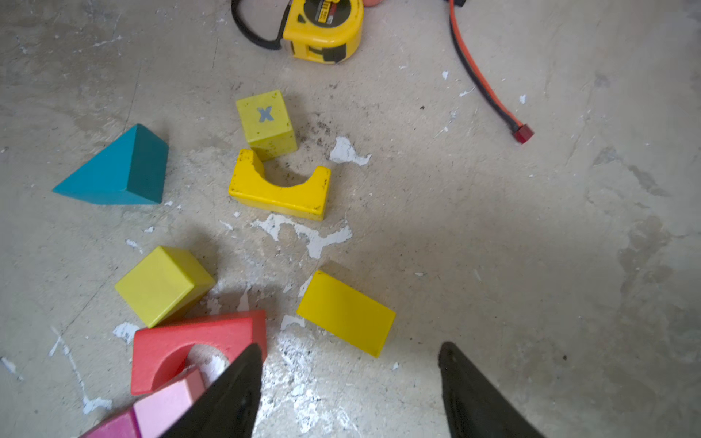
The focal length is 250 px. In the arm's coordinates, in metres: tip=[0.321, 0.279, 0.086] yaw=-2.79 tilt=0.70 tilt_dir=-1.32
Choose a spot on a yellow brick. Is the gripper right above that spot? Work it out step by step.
Yellow brick: pixel (345, 313)
Going straight down, the gripper lands at: (339, 328)
Offset right in the image: about 0.004 m
Offset up in the image: about 0.008 m
Image right, in the arm's axes = (cos(yaw), sin(yaw)) = (cos(-2.79), sin(-2.79)) = (-0.939, -0.344)
Image up, in the arm's axes = (-sin(yaw), cos(yaw)) = (0.344, -0.939)
Move = offset right * image right + offset up * image up = 0.004 * (-0.939, -0.344) + 0.008 * (0.344, -0.939) = (-0.001, -0.009) m
Target = tip + move = (0.321, 0.279) + (-0.001, -0.009) = (0.320, 0.270) m
Length of the move = sqrt((-0.001)^2 + (-0.009)^2) = 0.009 m
Lined up (within 0.02 m)? 0.009 < 0.02, so yes
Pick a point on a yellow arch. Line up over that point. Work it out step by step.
Yellow arch: pixel (276, 193)
Going straight down, the gripper lands at: (339, 328)
Offset right in the image: about -0.039 m
Offset up in the image: about 0.075 m
Image right, in the arm's axes = (cos(yaw), sin(yaw)) = (cos(-2.79), sin(-2.79)) = (-0.939, -0.344)
Image up, in the arm's axes = (-sin(yaw), cos(yaw)) = (0.344, -0.939)
Move = offset right * image right + offset up * image up = -0.039 * (-0.939, -0.344) + 0.075 * (0.344, -0.939) = (0.062, -0.057) m
Target = tip + move = (0.321, 0.279) + (0.062, -0.057) = (0.383, 0.222) m
Length of the move = sqrt(0.062^2 + (-0.057)^2) = 0.084 m
Lined up before moving (within 0.02 m)? 0.084 >= 0.02, so no
